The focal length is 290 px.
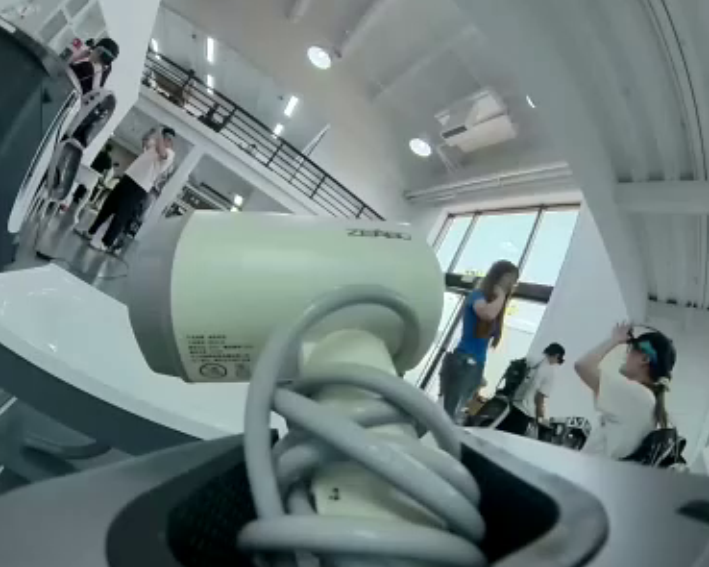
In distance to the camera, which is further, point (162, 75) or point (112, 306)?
point (162, 75)

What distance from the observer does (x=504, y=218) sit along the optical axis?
5461 mm

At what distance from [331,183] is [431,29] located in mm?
3947

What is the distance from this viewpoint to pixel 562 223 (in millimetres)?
4309

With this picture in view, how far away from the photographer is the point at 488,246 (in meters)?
5.42

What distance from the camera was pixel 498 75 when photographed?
13.437 ft

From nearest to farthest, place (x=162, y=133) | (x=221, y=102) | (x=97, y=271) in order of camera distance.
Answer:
(x=97, y=271) < (x=162, y=133) < (x=221, y=102)

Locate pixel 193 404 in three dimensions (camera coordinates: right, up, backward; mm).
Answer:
(-309, -230, -490)

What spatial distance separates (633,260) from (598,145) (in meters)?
1.17

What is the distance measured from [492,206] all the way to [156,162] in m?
5.92

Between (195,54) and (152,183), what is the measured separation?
5.59m

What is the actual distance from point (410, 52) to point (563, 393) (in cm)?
644.3

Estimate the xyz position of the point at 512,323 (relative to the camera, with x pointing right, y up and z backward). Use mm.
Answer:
(2541, -649, -4289)

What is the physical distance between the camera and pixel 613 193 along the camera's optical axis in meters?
1.57

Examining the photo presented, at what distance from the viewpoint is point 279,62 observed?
572.3cm

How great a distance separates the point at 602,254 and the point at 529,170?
2.10m

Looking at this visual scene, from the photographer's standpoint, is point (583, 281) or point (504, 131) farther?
point (504, 131)

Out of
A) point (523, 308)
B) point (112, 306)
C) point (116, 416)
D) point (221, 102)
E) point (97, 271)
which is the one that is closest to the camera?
point (116, 416)

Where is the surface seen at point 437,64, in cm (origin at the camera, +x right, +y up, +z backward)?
(157.7, 427.7, -474.0)

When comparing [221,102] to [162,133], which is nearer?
[162,133]

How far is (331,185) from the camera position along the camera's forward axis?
269.55 inches

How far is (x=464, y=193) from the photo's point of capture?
611.8 centimetres

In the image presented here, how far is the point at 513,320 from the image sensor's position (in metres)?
4.29
